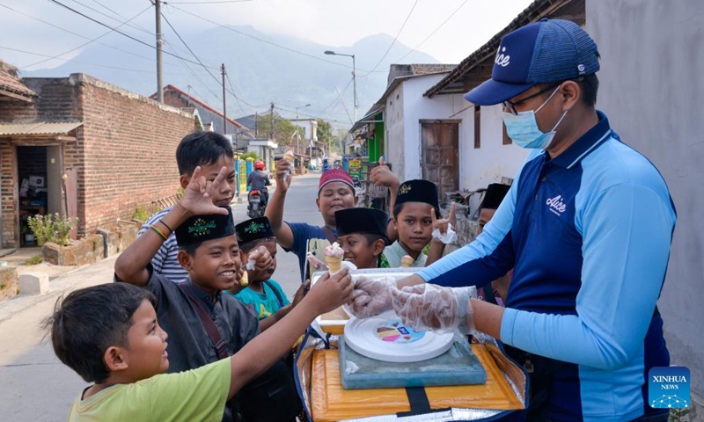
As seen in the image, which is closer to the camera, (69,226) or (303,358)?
(303,358)

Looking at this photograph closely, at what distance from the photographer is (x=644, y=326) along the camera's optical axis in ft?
4.13

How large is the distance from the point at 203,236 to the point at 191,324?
1.30 ft

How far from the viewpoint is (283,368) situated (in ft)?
6.75

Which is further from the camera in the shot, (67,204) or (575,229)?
(67,204)

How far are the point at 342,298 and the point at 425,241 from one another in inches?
67.9

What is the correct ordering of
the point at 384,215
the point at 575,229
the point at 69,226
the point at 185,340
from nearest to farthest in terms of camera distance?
the point at 575,229 → the point at 185,340 → the point at 384,215 → the point at 69,226

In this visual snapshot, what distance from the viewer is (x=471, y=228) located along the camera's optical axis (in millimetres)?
8406

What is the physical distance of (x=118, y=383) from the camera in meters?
1.55

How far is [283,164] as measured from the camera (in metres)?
3.55

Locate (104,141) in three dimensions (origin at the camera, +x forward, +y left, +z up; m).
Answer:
(11.52, 5.64, 1.57)

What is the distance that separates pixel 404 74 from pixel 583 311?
21438 mm

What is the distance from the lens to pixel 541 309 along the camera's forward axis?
4.84 feet

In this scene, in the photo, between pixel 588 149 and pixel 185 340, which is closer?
pixel 588 149

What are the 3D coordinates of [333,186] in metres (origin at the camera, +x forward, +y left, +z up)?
(3.89, 0.14, 0.19)

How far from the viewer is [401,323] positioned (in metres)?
1.69

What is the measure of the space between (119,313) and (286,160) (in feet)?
7.16

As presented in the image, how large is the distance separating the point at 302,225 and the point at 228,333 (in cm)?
181

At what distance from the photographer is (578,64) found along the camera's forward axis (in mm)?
1417

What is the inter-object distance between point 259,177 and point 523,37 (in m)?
14.0

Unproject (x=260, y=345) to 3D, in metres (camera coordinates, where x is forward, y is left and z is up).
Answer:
(1.62, 0.29, -0.43)

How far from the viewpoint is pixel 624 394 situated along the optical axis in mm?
1379

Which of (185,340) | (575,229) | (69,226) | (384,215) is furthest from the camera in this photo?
(69,226)
